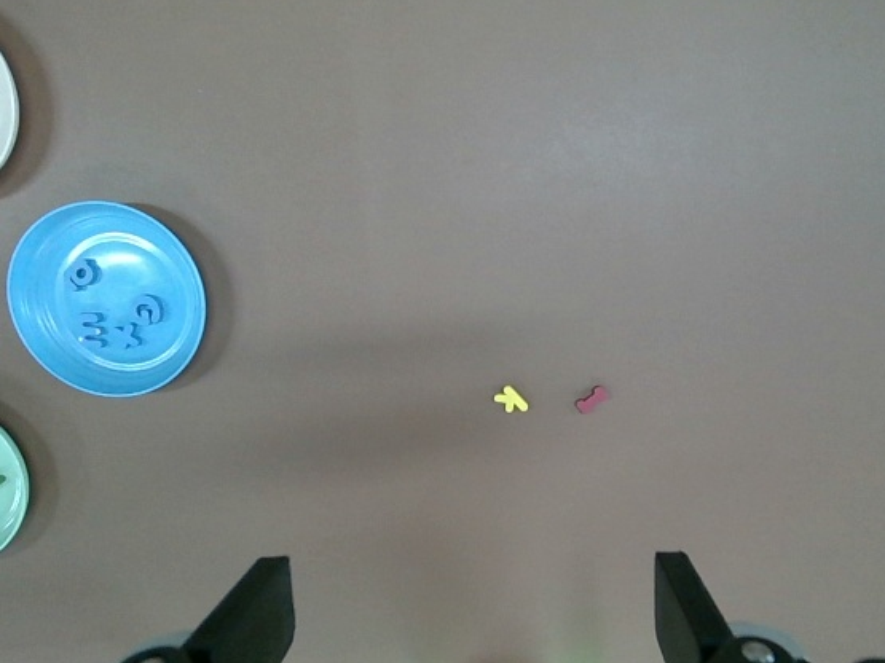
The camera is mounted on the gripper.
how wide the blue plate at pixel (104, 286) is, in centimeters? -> ~19.8 cm.
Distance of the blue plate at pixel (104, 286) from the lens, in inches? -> ~24.7 in.
